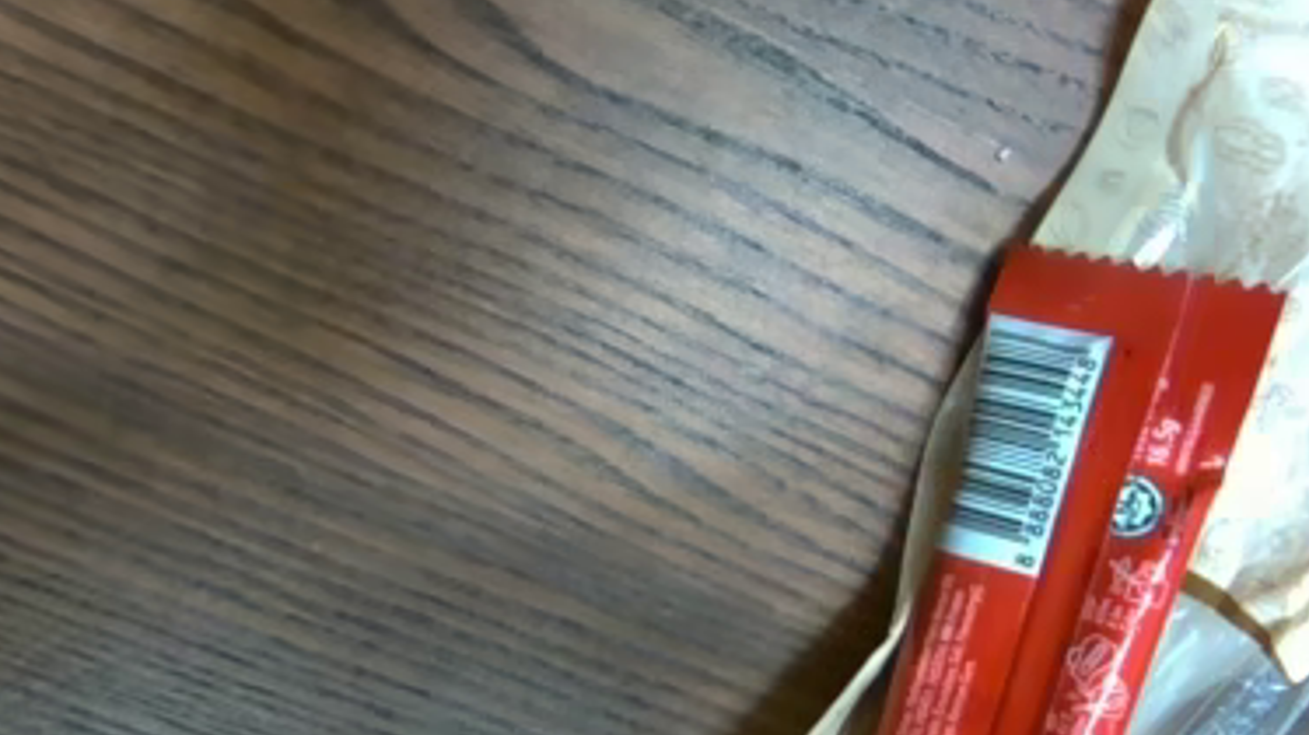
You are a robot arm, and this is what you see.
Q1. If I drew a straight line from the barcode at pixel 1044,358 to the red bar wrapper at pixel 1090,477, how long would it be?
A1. 0.7 in

